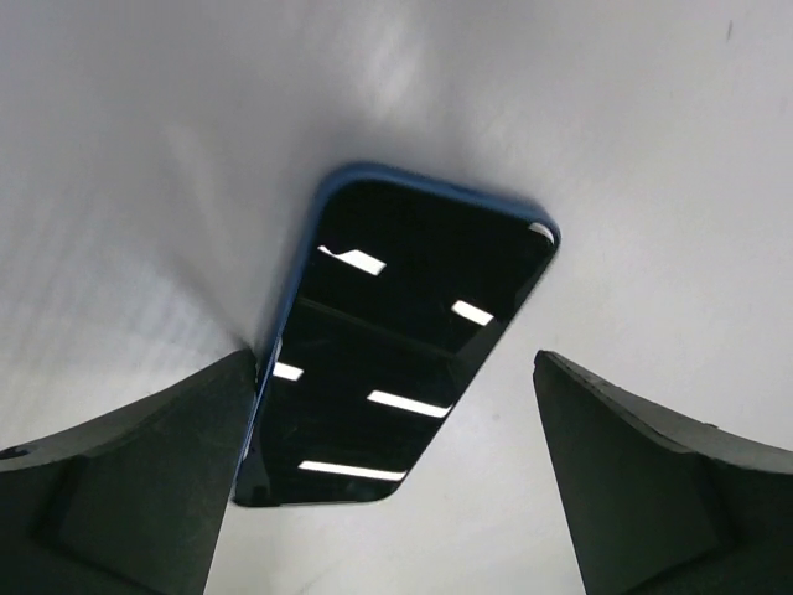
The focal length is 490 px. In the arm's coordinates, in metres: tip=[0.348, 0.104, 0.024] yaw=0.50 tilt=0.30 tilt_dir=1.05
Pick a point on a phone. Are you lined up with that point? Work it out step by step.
Phone: at (397, 336)
Where the gripper would land: (389, 348)
Offset right in the image: about 0.003 m
Offset up in the image: about 0.005 m
Image right, in the arm's axes = (cos(yaw), sin(yaw)) = (cos(0.50), sin(0.50)) = (0.878, 0.479)
Image up, in the arm's axes = (-sin(yaw), cos(yaw)) = (-0.479, 0.878)
Move = offset right * image right + offset up * image up = 0.003 * (0.878, 0.479) + 0.005 * (-0.479, 0.878) = (0.000, 0.006) m
New position = tip + move = (0.348, 0.104) + (0.000, 0.006) = (0.348, 0.110) m
Distance to move = sqrt(0.000^2 + 0.006^2) = 0.006 m
Lined up (within 0.02 m)? 0.006 < 0.02, so yes
